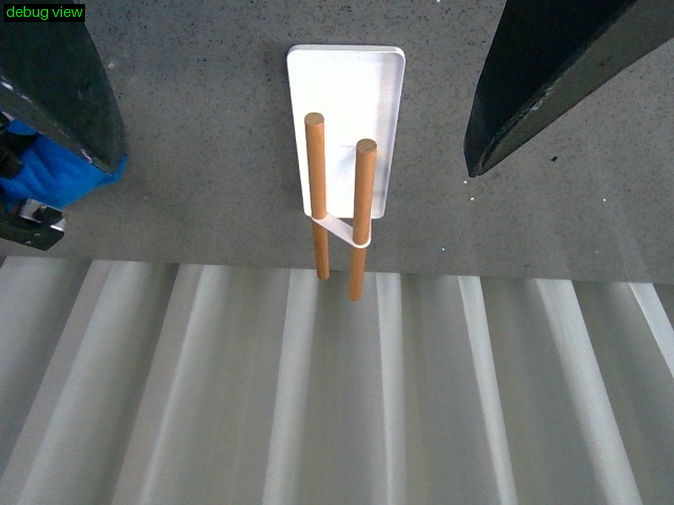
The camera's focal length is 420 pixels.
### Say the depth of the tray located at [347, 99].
Roughly 419 millimetres.

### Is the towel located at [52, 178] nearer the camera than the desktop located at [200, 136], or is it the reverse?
The towel.

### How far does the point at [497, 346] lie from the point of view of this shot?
Roughly 703 millimetres.

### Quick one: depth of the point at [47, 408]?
Roughly 591 millimetres.

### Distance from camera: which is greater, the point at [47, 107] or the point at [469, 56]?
The point at [469, 56].

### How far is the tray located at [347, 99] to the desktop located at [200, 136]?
Roughly 177 millimetres.

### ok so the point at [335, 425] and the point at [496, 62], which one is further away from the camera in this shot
The point at [335, 425].

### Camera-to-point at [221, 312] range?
Roughly 725 millimetres.

